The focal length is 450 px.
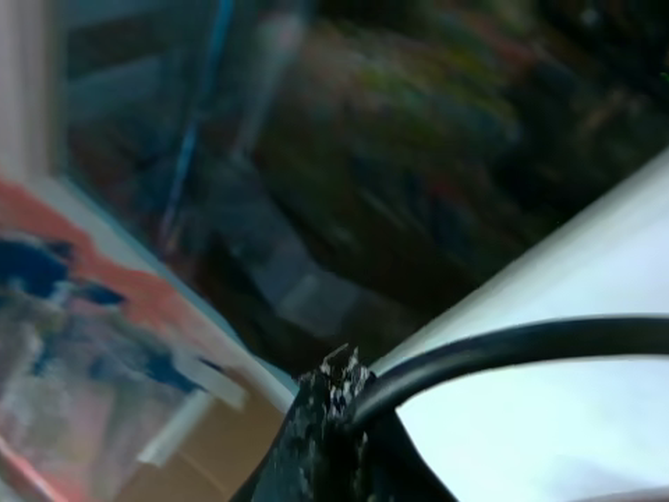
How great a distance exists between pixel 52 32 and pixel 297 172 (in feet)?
2.262

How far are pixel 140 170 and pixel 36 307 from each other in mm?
448

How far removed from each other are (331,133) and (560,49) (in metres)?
0.676

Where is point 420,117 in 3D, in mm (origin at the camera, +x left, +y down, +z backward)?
(-271, -420, -1426)

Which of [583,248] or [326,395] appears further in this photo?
[583,248]

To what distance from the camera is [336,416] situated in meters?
0.079

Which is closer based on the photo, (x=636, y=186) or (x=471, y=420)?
(x=636, y=186)

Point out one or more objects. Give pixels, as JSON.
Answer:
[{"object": "black cable", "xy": [559, 342]}]

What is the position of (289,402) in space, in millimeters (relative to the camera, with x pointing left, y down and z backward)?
(110, 368, -1100)

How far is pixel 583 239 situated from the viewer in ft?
1.713

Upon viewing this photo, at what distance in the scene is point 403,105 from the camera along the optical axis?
1.434 m

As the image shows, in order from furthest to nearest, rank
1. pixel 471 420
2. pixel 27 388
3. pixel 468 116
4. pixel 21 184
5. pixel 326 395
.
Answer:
pixel 468 116
pixel 21 184
pixel 27 388
pixel 471 420
pixel 326 395

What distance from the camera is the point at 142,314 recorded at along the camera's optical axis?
1.068 meters

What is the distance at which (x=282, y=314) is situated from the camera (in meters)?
1.016

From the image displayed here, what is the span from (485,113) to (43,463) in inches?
53.20

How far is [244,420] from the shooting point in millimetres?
1032

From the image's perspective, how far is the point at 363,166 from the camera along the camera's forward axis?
144.1 cm

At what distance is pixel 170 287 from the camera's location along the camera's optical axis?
1.137m
